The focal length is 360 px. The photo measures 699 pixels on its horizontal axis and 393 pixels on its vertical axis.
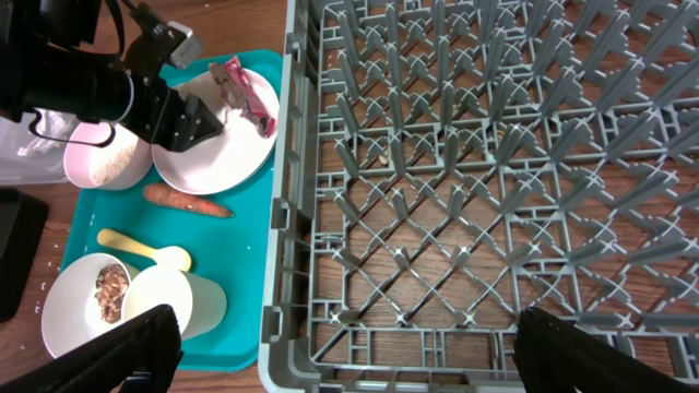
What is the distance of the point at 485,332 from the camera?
32.7 cm

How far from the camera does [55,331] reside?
0.401 m

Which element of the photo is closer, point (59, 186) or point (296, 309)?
point (296, 309)

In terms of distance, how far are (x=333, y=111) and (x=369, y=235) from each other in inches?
6.09

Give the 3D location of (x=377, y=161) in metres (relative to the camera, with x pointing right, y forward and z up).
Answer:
(0.036, 0.413, 0.039)

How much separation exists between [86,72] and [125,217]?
22.3 centimetres

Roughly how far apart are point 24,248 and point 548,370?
2.081ft

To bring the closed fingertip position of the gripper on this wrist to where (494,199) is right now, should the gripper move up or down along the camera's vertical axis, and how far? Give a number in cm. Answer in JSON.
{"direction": "up", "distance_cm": 3.0}

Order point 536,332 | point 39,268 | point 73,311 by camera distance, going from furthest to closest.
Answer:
point 39,268, point 73,311, point 536,332

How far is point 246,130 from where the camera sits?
0.471 m

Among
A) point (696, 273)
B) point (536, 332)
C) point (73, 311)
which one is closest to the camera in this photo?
point (536, 332)

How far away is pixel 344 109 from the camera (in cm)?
36.9

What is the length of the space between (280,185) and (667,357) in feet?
1.192

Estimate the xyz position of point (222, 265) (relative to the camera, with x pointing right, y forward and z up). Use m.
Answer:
(-0.148, 0.422, -0.085)

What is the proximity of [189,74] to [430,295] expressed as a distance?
459mm

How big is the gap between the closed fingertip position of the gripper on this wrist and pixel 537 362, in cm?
4.8

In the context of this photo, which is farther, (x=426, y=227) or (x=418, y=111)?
(x=418, y=111)

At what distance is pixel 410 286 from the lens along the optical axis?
0.362 m

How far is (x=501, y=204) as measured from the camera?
1.133 feet

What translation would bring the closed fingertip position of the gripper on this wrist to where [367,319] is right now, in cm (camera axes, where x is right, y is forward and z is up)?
(2.2, 26.5, -9.2)

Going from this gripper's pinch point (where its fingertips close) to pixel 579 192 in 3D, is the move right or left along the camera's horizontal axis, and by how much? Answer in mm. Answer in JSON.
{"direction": "right", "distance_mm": 193}

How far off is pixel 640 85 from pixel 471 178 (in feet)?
0.666

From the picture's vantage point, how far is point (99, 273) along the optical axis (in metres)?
0.431

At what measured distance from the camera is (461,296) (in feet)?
1.146

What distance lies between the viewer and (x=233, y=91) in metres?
0.459

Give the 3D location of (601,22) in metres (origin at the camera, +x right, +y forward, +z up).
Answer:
(0.290, 0.399, 0.196)

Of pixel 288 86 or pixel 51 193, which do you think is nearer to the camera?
pixel 288 86
